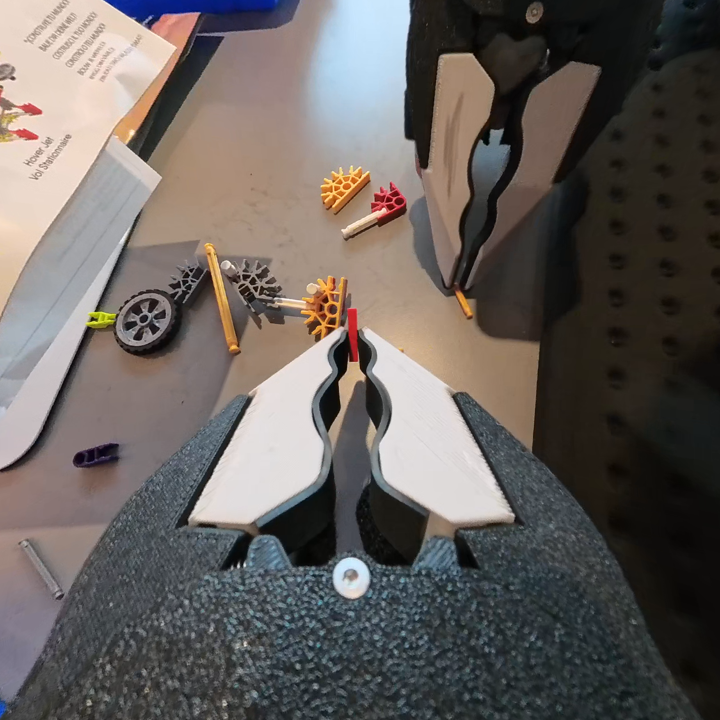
nearer to lens (point (67, 130) / point (131, 297)) = Point (67, 130).
point (263, 319) depth (from camera) = 21.3 centimetres.
depth of point (65, 582) = 17.4 centimetres.
distance from camera to point (554, 312) = 17.8 centimetres.
nearest to cam (point (106, 210)|point (68, 400)) = Point (106, 210).
